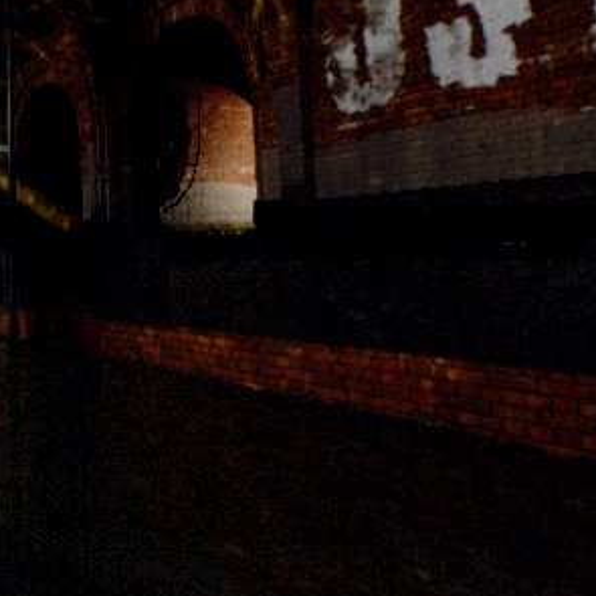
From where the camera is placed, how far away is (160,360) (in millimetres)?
7485

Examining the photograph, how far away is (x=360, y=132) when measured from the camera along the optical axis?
8.09 meters

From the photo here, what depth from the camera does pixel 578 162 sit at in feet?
21.7

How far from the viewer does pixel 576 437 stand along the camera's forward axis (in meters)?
4.70

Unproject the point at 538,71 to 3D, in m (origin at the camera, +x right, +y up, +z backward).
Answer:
(2.31, 2.28, -6.71)

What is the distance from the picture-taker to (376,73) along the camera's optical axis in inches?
309

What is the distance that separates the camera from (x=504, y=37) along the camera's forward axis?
6.86 meters

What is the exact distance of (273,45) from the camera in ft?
27.8

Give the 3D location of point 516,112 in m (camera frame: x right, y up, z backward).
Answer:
(2.14, 1.93, -6.90)

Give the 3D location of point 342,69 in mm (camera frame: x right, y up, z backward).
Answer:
(553, 2926, -8149)

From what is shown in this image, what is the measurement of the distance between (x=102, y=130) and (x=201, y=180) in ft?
27.8

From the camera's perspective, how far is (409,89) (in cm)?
761

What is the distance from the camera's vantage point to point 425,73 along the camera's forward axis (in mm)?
7454

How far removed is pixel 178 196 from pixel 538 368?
15.9 meters

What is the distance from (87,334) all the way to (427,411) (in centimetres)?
521
